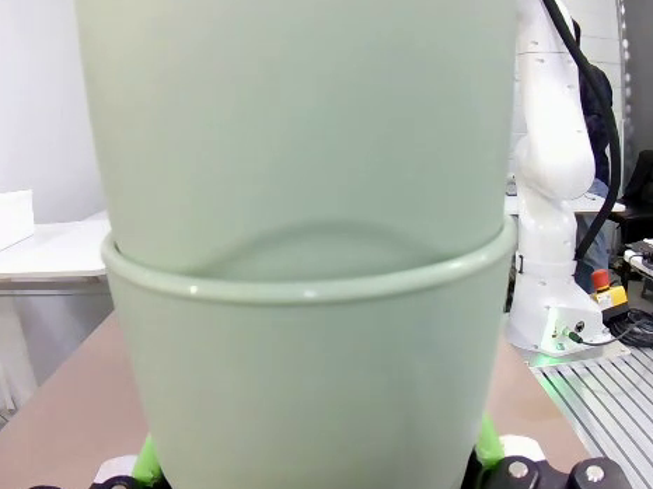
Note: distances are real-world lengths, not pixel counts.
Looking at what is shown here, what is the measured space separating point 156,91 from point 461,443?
0.272ft

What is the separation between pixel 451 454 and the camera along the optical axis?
91 millimetres

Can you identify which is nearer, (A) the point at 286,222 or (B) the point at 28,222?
(A) the point at 286,222

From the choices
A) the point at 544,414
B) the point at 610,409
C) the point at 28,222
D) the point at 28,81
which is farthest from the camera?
the point at 28,81

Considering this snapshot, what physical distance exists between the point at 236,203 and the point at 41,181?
231.8 cm

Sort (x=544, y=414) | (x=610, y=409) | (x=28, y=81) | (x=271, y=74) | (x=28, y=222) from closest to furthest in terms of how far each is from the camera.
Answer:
(x=271, y=74) → (x=544, y=414) → (x=610, y=409) → (x=28, y=222) → (x=28, y=81)

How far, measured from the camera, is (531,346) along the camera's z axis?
2.967 feet

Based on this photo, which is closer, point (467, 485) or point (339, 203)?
point (339, 203)

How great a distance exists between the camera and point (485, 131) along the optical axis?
0.073 meters

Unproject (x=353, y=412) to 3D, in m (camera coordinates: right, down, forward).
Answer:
(0.005, 0.026, 0.076)

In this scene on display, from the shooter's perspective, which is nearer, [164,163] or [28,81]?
[164,163]

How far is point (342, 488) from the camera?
82 millimetres

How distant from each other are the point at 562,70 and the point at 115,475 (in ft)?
2.829

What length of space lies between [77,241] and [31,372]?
3.028 ft

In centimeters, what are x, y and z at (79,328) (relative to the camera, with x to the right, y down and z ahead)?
(-124.7, 42.8, 234.0)

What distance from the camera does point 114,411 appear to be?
1.641 ft

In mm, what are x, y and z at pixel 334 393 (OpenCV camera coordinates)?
(1, 22, 74)

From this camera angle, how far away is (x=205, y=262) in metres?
0.070

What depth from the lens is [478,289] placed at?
79mm

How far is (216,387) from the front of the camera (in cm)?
7.6

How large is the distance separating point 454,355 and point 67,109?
2644 mm

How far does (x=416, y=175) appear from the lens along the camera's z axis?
0.068 metres

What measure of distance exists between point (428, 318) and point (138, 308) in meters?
0.045
